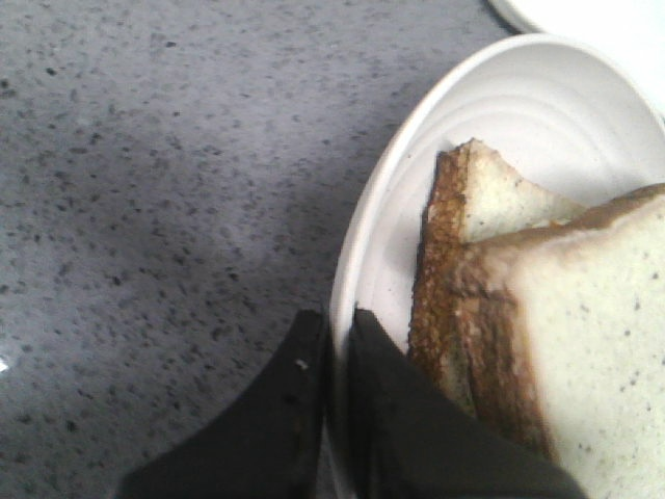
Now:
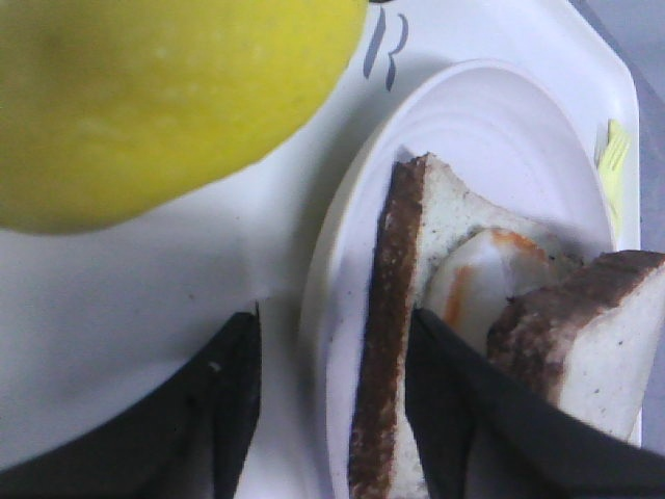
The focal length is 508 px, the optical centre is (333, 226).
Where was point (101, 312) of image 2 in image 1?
out of view
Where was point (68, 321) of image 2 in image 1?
out of view
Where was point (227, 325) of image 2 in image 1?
on the gripper
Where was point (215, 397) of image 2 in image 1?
on the gripper
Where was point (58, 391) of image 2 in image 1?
out of view
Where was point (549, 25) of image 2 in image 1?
out of view
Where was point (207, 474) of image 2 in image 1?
on the gripper
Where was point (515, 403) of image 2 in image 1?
on the gripper
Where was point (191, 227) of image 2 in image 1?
out of view
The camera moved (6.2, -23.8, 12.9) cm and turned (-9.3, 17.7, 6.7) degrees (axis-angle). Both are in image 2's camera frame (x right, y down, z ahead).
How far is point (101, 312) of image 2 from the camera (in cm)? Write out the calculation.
In image 1: out of view, so can't triangulate
Depth ≈ 11.4 cm
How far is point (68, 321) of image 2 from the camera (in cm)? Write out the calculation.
In image 1: out of view, so can't triangulate
Depth ≈ 10.9 cm
